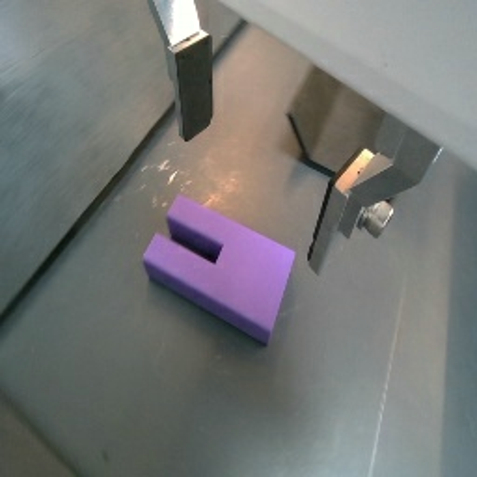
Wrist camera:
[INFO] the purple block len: 9.8 centimeters
